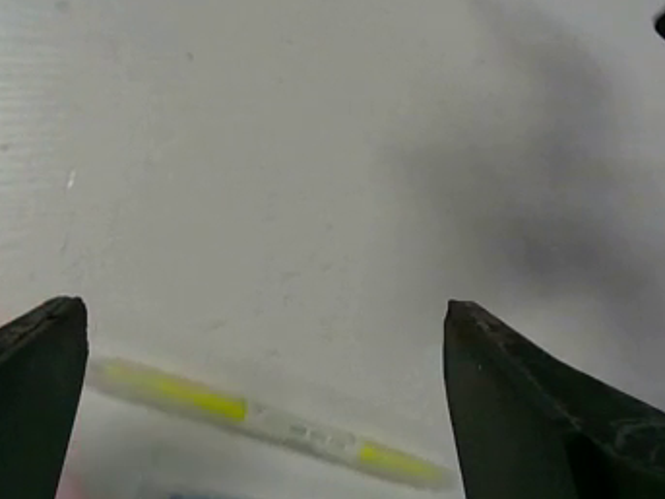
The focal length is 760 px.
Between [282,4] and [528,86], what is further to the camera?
[528,86]

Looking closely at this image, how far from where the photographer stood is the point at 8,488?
109mm

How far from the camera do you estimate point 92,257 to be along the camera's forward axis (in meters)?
0.21

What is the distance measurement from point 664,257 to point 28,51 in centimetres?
34.2

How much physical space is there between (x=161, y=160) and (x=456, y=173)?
0.13 metres

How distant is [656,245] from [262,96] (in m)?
0.26

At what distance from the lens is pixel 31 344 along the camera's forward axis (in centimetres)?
11.8

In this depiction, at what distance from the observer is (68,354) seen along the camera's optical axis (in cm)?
13.7

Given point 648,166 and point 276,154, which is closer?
point 276,154

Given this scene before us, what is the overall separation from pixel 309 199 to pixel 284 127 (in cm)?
2.6

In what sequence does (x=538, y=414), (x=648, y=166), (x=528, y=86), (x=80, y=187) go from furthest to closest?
(x=648, y=166) → (x=528, y=86) → (x=80, y=187) → (x=538, y=414)

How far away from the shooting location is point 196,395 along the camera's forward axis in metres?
0.22

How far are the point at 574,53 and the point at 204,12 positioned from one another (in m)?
0.21

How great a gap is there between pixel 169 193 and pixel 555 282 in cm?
19.6

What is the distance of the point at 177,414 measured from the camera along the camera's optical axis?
22.0cm

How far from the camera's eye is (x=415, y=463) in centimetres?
28.1

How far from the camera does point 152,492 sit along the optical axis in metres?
0.21

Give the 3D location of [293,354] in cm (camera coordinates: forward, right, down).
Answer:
(25.0, -1.3, 3.4)

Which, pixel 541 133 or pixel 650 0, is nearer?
pixel 541 133

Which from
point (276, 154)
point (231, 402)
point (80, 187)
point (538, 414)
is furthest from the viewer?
point (276, 154)

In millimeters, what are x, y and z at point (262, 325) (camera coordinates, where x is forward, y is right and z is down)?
(243, -22, 24)

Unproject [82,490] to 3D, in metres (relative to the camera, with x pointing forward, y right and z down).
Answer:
(0.201, -0.067, 0.064)

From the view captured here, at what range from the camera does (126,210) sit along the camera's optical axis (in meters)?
0.21
